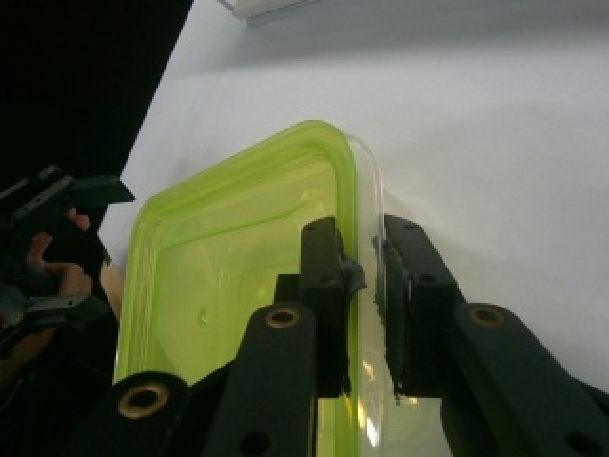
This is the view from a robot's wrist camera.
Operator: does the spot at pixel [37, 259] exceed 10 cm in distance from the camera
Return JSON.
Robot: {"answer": true}
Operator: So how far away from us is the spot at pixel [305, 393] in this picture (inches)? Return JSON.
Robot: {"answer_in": 2}
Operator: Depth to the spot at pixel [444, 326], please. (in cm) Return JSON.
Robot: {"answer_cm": 7}
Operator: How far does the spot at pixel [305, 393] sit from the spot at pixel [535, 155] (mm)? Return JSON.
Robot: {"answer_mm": 114}
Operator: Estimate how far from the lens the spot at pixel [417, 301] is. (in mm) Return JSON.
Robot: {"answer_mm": 76}
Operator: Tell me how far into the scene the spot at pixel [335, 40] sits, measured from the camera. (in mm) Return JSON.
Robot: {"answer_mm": 234}
